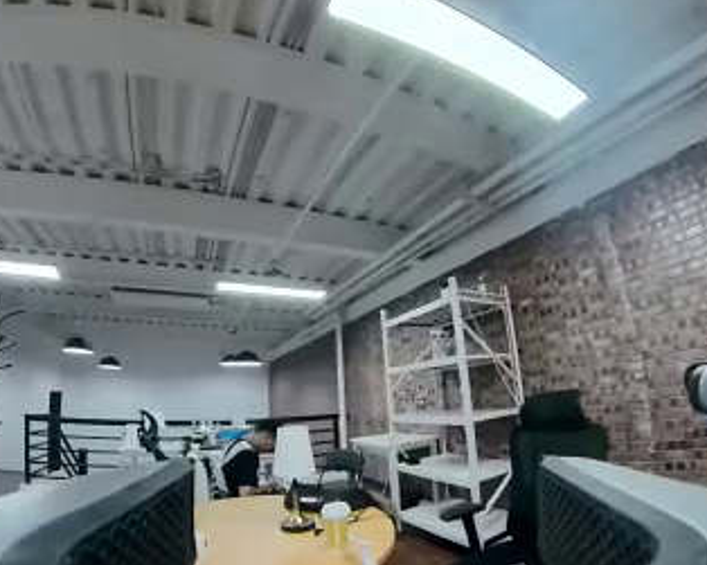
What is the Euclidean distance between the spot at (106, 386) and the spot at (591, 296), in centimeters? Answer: 609.9
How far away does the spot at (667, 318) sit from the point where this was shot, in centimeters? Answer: 144.4
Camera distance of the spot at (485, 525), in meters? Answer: 1.938
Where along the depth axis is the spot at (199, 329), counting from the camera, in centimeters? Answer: 526.1
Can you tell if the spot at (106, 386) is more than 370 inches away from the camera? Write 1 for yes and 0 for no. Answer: 0
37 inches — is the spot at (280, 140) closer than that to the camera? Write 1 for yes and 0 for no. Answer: 0
